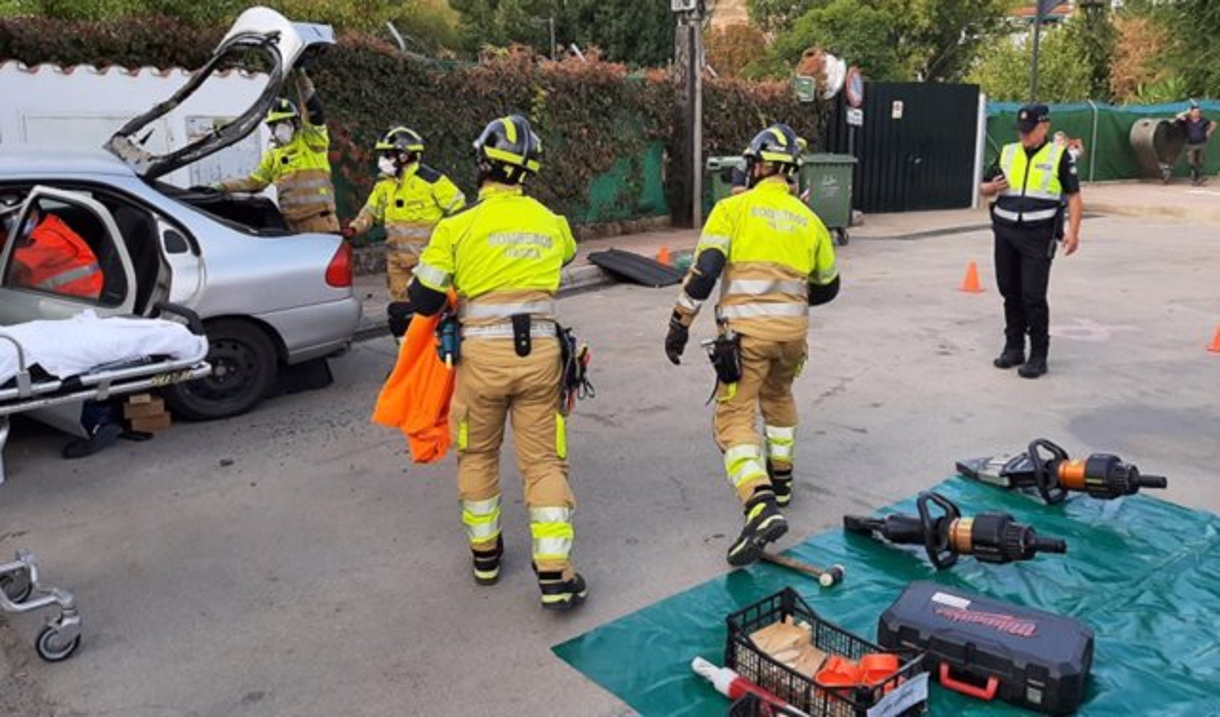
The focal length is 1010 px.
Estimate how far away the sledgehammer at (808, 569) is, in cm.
419.5
